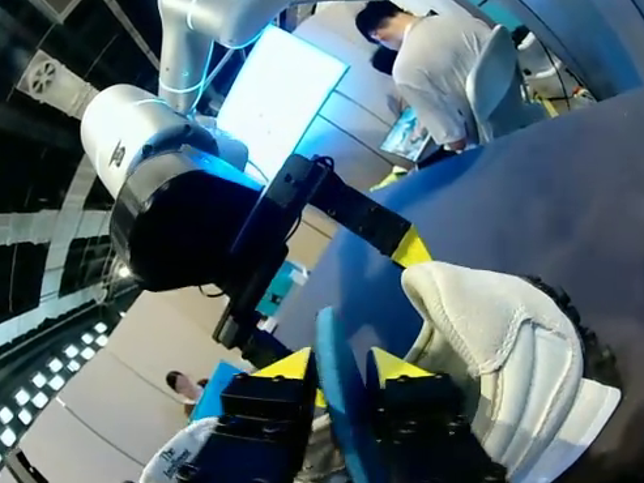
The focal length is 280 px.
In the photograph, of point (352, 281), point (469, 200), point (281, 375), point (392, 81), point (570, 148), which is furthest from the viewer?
point (392, 81)

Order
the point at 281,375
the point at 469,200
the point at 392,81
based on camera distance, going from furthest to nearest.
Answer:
1. the point at 392,81
2. the point at 469,200
3. the point at 281,375

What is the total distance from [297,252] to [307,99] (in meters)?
1.22

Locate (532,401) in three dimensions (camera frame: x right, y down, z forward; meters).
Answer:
(0.067, 0.053, 0.059)

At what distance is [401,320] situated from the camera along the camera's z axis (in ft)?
0.99

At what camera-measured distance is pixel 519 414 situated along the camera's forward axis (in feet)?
0.19

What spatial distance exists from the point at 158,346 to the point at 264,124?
7.081 ft

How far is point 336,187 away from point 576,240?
0.17 metres

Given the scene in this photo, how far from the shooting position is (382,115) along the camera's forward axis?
180.3 centimetres

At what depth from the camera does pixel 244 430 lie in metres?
0.06

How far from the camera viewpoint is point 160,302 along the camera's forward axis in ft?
8.06

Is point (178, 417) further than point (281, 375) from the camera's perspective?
Yes

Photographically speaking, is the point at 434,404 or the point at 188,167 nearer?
the point at 434,404

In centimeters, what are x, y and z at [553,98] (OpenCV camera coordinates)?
(154.3, -99.1, 118.7)

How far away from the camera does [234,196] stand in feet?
0.45

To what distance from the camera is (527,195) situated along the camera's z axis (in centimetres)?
20.9

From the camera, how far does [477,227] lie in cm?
26.5

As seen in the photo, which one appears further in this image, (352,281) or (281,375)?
(352,281)

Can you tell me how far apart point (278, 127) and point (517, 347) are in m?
1.95

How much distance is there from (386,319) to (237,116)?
1.88m

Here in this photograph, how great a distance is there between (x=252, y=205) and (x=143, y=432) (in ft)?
7.79

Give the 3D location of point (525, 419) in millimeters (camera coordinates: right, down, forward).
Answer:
(65, 59, 57)

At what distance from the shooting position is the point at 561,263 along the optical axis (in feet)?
0.46
